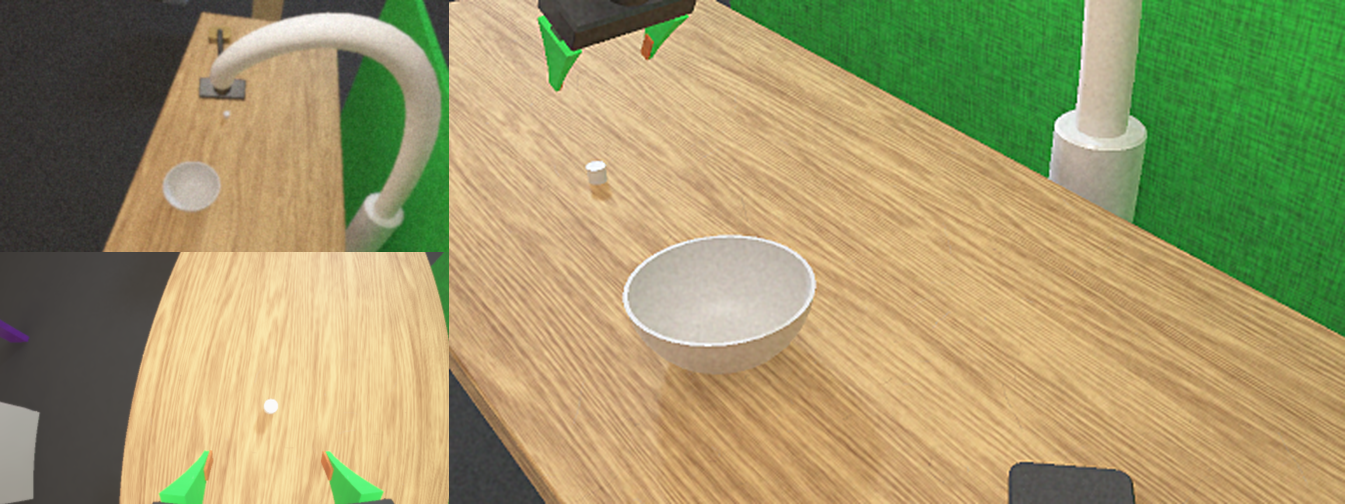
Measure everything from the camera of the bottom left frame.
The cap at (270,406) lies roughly 13 cm from the fingertips.
